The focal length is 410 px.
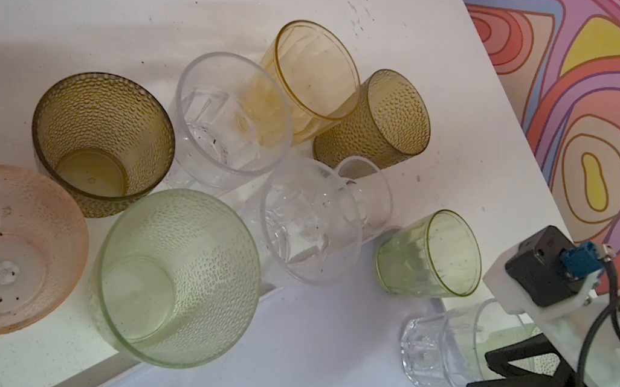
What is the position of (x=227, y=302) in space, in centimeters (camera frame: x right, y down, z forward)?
(-4.7, 5.8, 23.1)

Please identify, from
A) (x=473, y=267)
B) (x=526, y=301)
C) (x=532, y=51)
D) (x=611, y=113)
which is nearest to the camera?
(x=526, y=301)

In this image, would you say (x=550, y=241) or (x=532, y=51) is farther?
(x=532, y=51)

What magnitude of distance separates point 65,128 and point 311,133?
0.580 ft

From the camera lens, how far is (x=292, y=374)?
13.00 inches

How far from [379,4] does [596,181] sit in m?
0.457

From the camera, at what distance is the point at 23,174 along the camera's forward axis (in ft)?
0.635

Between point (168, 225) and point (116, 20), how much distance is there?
19.8 centimetres

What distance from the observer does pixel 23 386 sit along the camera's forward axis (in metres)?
0.233

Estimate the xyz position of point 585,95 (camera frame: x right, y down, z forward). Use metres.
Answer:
(0.445, -0.149, 0.671)

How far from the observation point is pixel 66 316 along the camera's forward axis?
25.4cm

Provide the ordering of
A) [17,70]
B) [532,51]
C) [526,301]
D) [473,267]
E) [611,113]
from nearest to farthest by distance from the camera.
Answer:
[526,301] → [17,70] → [473,267] → [611,113] → [532,51]

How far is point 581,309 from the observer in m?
0.245

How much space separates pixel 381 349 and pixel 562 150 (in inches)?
20.89

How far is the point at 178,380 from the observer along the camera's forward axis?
280 mm

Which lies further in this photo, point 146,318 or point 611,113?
point 611,113

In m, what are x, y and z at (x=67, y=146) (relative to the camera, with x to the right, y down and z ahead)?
(-0.163, -0.030, 0.266)

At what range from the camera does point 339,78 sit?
0.355m

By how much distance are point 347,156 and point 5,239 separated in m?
0.258

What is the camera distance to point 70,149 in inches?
10.75

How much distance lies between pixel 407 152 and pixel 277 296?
0.166 m

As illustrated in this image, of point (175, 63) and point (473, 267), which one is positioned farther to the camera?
point (473, 267)

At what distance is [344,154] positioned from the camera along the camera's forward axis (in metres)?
0.367
